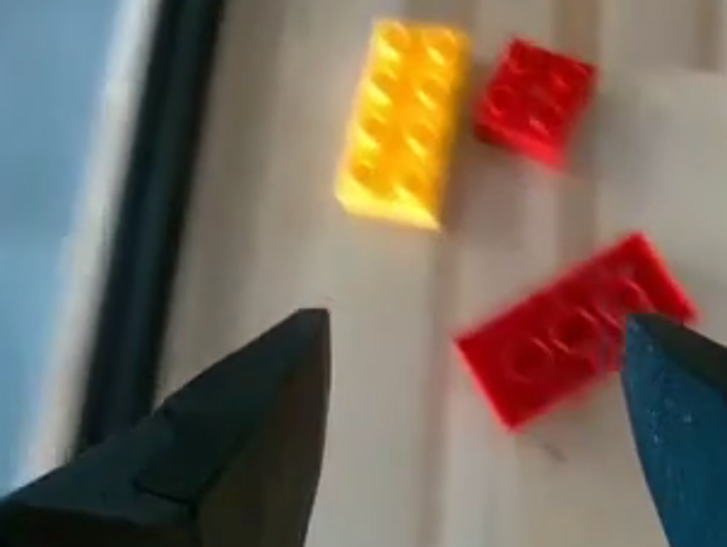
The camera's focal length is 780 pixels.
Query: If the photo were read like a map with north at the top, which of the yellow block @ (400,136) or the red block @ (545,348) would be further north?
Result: the yellow block
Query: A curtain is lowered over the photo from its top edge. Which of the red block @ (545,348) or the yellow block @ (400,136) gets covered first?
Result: the yellow block
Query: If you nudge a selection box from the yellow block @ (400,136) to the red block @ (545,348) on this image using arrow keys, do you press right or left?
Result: right
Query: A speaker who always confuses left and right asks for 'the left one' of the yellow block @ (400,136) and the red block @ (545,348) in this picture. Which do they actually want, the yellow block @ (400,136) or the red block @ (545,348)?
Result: the red block
